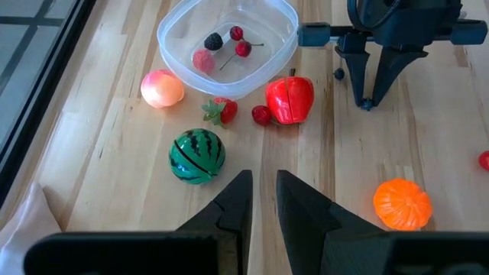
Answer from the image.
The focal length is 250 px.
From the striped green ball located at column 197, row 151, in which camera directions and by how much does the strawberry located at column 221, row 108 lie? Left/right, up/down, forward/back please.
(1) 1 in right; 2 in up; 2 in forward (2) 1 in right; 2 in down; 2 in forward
1
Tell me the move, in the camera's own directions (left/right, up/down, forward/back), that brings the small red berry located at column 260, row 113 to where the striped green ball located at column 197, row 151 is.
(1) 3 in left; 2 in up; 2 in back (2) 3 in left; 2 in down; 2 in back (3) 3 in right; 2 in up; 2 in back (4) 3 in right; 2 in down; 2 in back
2
